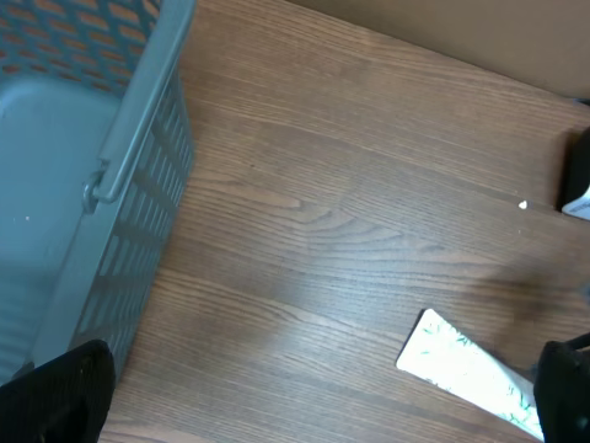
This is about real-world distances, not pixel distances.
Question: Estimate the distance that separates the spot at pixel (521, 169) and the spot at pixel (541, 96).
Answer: About 11.5 cm

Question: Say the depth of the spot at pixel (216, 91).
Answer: About 50.6 cm

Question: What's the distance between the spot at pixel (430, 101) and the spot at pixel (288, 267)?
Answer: About 29.1 cm

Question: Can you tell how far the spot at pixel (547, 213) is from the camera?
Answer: About 51.1 cm

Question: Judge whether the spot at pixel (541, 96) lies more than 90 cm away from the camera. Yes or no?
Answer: No

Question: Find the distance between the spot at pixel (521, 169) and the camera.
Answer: About 51.8 cm

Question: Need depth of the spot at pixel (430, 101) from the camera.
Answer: About 52.4 cm

